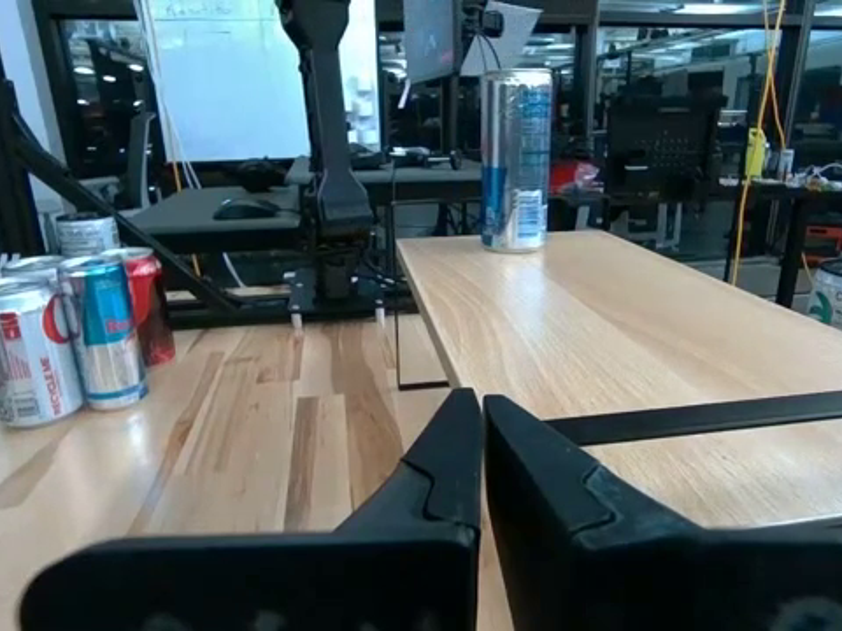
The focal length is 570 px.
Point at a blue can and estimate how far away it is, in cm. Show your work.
Pixel: (90, 274)
Opposite edges: (88, 257), (118, 406)
Size in the image = √((118 − 88)² + (406 − 257)²) = 152 px
True size ≈ 13.9 cm
Depth = focal length × true size ÷ size in the image = 570 × 13.9 ÷ 152 = 52.1 cm
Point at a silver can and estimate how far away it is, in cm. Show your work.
Pixel: (516, 88)
Opposite edges: (483, 160), (548, 160)
Size in the image = 548 − 483 = 65 px
True size ≈ 5.0 cm
Depth = focal length × true size ÷ size in the image = 570 × 5.0 ÷ 65 = 43.8 cm
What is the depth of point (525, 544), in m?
0.074
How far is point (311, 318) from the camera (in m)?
0.735
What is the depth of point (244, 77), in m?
2.951
